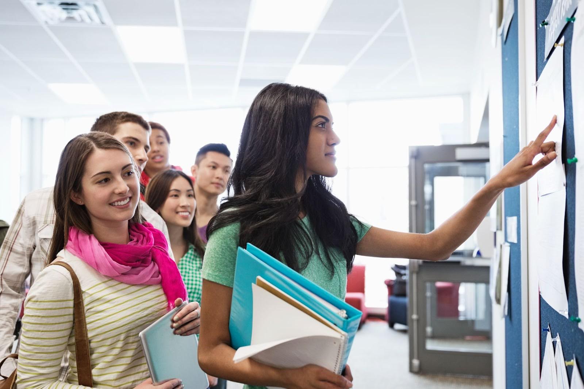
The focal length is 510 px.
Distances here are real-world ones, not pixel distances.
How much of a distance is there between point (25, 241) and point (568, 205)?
4.97 ft

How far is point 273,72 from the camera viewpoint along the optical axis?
5.88 metres

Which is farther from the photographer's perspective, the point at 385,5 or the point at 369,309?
the point at 369,309

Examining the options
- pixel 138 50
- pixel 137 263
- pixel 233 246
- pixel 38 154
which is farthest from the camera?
pixel 38 154

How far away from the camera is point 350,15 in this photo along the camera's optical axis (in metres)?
4.25

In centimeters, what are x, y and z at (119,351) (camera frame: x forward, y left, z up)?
(121, 41, -38)

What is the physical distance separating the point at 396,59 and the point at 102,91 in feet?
12.7

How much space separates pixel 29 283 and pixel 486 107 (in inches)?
125

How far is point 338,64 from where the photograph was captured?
565 cm

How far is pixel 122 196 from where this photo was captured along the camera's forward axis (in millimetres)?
1275

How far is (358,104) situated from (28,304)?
6740mm

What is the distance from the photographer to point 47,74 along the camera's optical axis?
6.02m

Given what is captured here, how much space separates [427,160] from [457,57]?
1.87m

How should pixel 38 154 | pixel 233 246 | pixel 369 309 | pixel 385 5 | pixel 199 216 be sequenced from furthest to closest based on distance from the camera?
pixel 38 154
pixel 369 309
pixel 385 5
pixel 199 216
pixel 233 246

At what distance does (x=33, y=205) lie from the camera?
1612 millimetres

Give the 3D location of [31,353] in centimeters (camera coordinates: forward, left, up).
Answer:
(109, 56, -34)

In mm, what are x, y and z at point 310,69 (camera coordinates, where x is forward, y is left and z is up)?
(5789, -211, 1431)

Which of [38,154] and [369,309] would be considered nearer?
[369,309]

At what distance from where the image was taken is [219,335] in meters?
1.05

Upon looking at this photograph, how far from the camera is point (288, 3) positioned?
4.05m

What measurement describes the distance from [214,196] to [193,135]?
17.9 ft

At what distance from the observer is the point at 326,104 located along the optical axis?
1.23 metres

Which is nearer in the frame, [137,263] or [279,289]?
[279,289]
